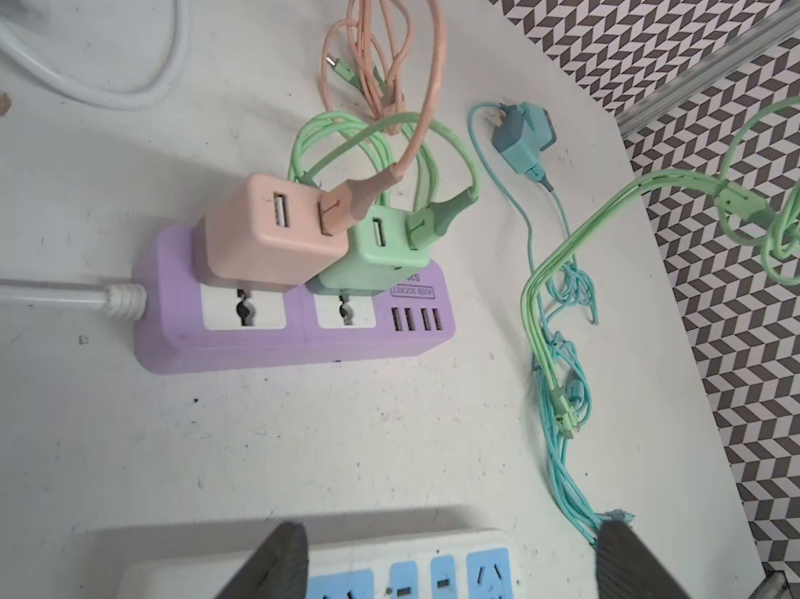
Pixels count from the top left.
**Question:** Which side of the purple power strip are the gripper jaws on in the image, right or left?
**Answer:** right

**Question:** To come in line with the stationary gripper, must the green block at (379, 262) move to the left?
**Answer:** nope

